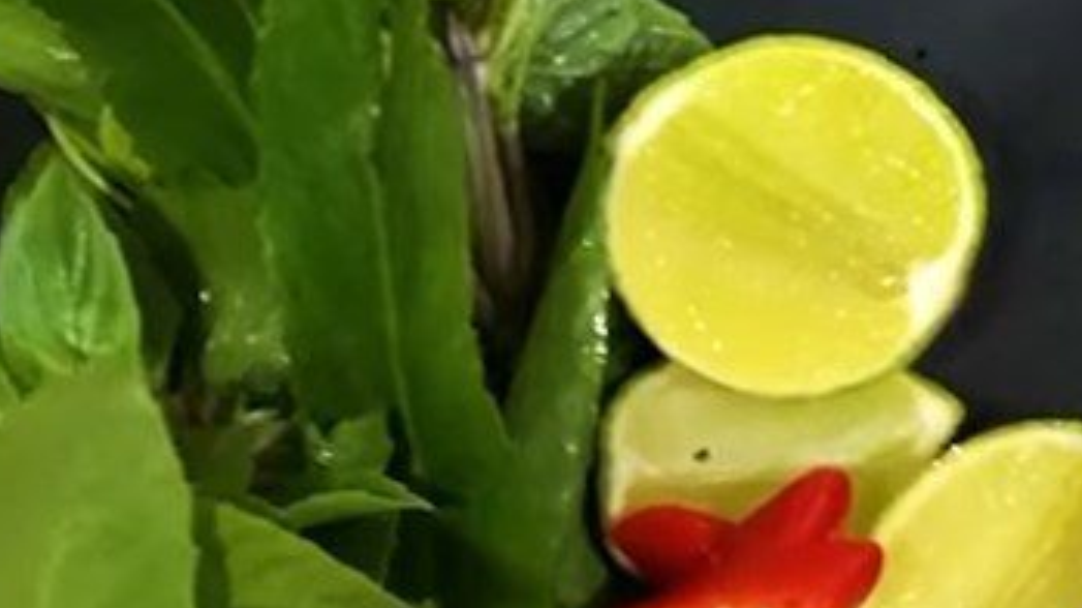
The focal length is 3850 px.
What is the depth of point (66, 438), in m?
0.387
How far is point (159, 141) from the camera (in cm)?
44.2
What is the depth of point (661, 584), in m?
0.500
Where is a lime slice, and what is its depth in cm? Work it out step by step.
Pixel: (792, 215)
Endpoints: (606, 224), (981, 206)
Apparent size = √((981 - 606)² + (224 - 206)²) = 375 px
Actual size ≈ 4.9 cm
Depth = focal length · actual size / apparent size = 3850 · 4.9 / 375 = 50.3 cm
